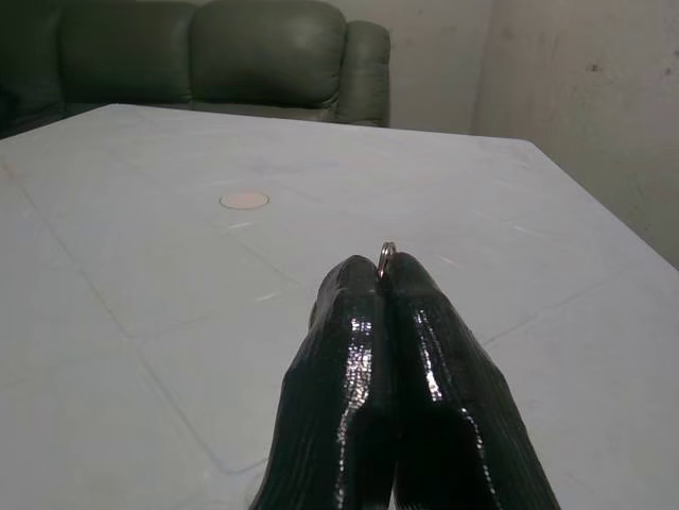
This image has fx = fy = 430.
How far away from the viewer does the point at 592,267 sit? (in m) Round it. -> About 0.37 meters
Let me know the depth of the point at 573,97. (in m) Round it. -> About 0.86 meters
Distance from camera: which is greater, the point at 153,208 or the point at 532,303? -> The point at 153,208
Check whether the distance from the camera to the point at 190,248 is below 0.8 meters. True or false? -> True
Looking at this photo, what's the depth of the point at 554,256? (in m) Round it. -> About 0.39 meters
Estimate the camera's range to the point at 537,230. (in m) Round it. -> About 0.43 meters
